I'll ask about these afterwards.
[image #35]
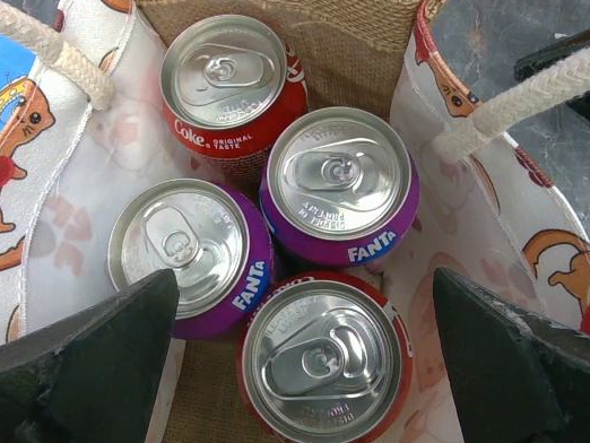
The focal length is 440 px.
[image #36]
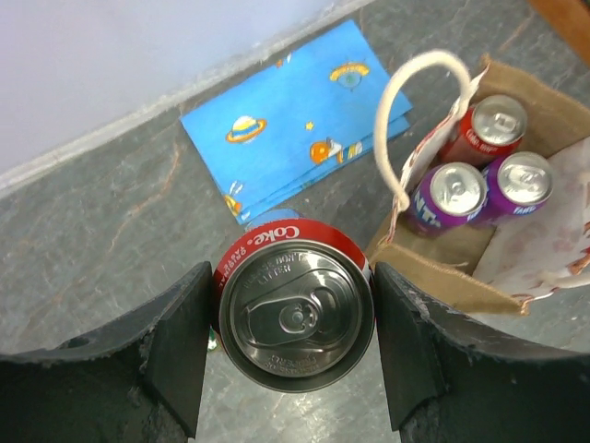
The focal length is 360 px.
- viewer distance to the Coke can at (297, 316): 0.124m
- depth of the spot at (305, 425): 0.431m
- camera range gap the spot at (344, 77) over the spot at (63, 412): 0.451m
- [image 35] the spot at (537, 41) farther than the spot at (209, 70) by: 0.111m
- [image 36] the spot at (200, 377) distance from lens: 0.117m
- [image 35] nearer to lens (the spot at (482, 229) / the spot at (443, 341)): the spot at (443, 341)
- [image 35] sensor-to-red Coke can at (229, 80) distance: 0.181m
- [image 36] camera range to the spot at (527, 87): 0.343m
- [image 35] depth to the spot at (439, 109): 0.158m
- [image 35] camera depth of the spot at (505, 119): 0.131m
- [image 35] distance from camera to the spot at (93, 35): 0.162m
